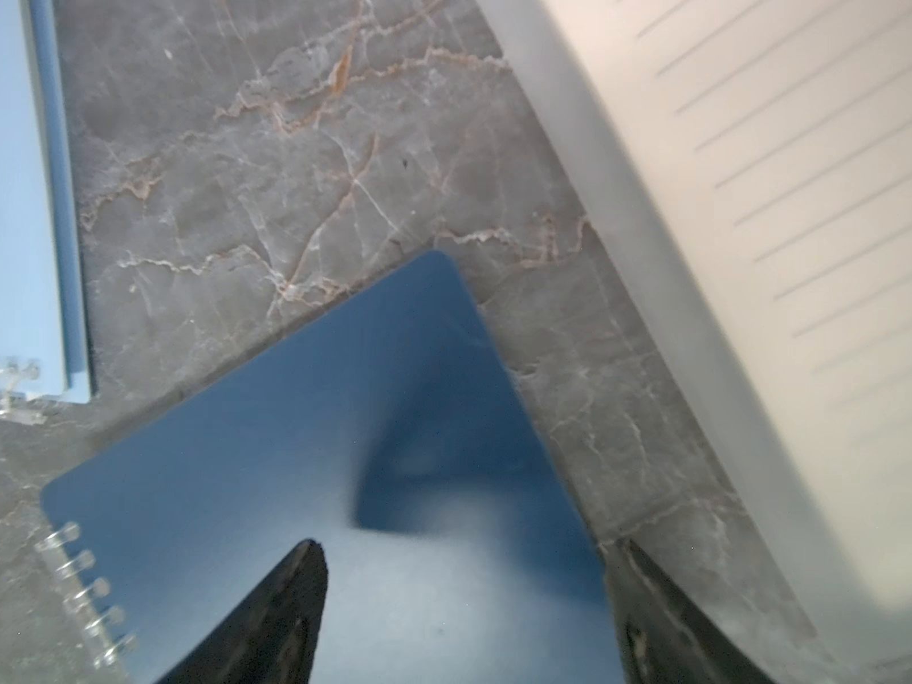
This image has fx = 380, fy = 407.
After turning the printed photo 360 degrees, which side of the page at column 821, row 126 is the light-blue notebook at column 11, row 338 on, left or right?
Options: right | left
left
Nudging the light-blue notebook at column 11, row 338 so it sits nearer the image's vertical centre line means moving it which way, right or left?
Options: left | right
right
